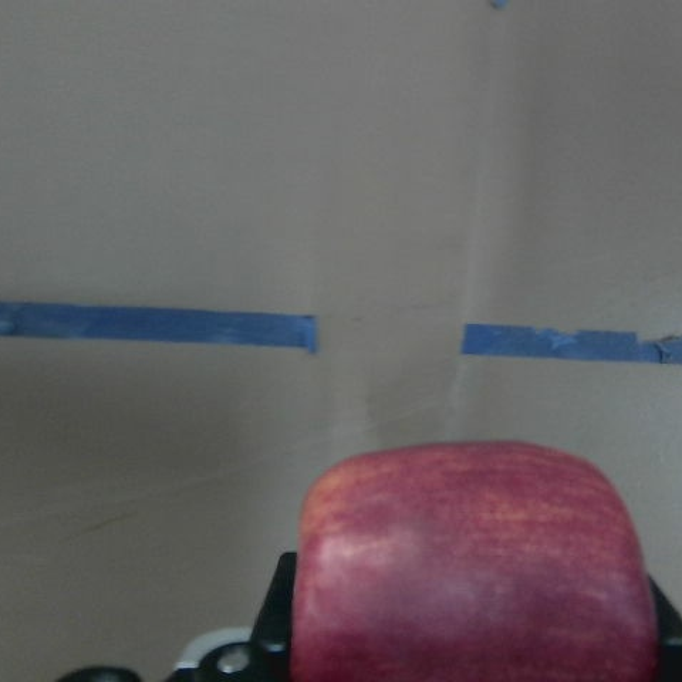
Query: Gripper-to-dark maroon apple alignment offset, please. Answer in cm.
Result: 0.0 right, 1.3 up
